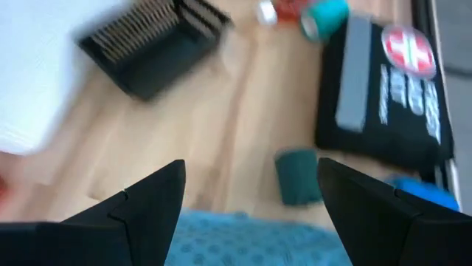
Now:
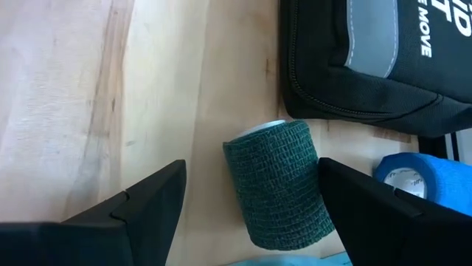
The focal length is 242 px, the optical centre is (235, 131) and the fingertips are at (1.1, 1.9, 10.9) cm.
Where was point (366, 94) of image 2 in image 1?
[352, 138]
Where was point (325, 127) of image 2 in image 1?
[343, 157]
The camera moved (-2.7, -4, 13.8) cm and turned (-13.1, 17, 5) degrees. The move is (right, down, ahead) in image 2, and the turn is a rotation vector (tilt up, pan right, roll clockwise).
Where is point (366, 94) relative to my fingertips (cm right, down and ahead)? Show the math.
In image 1: (352, 138)
Lens distortion: small
With the camera's turn undone = (352, 138) rotated by (13.1, -17, -5) degrees = (272, 77)
Disparity in x = 272 − 366 = -94 px
Pixels from centre = 272 − 235 = 37 px
Depth = (focal length × move right − pixels from centre × move ahead) / disparity = (242 × (-2.7) − 37 × 13.8) / (-94) = (-653.4 − 510.6) / (-94) = -1164 / (-94) = 12.4 cm
Right of the camera = (x − centre x) × depth / focal length = (366 − 235) × 12.4 / 242 = 6.7 cm
Down from the camera = (y − centre y) × depth / focal length = (94 − 131) × 12.4 / 242 = -1.9 cm
Offset = (right, down, depth) − fingertips = (6.7, -1.9, 12.4) − (1.1, 1.9, 10.9) = (5.6, -3.8, 1.5) cm
Would closing now pinch that exact spot? no
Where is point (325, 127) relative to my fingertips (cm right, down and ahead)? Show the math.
In image 1: (343, 157)
Lens distortion: small
With the camera's turn undone = (343, 157) rotated by (13.1, -17, -5) degrees = (264, 95)
Disparity in x = 264 − 325 = -61 px
Pixels from centre = 264 − 235 = 29 px
Depth = (focal length × move right − pixels from centre × move ahead) / disparity = (242 × (-2.7) − 29 × 13.8) / (-61) = (-653.4 − 400.2) / (-61) = -1053.6 / (-61) = 17.3 cm
Right of the camera = (x − centre x) × depth / focal length = (325 − 235) × 17.3 / 242 = 6.4 cm
Down from the camera = (y − centre y) × depth / focal length = (127 − 131) × 17.3 / 242 = -0.3 cm
Offset = (right, down, depth) − fingertips = (6.4, -0.3, 17.3) − (1.1, 1.9, 10.9) = (5.3, -2.2, 6.4) cm
Would closing now pinch that exact spot? no
